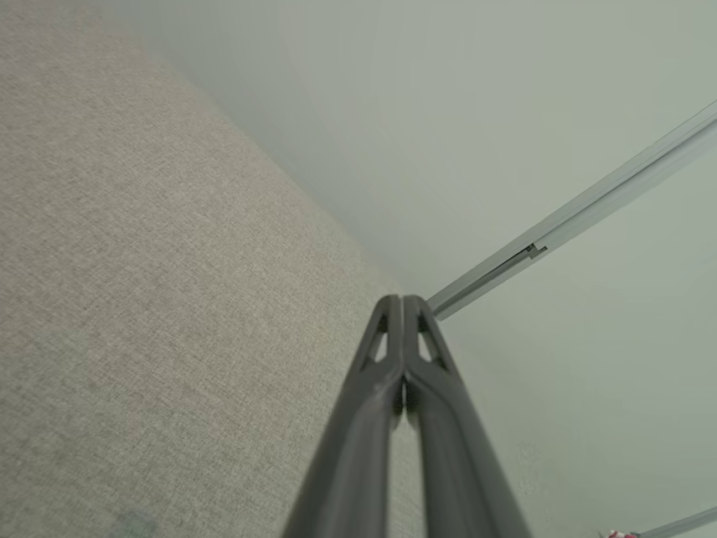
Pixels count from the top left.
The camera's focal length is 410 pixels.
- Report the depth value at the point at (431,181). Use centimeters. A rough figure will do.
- 71 cm
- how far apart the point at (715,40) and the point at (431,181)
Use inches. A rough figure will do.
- 19 in
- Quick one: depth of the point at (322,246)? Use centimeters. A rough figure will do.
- 39 cm
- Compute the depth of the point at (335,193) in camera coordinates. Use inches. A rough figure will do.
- 29 in
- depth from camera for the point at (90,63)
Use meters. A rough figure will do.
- 0.32 m
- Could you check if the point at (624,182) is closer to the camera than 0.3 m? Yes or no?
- no
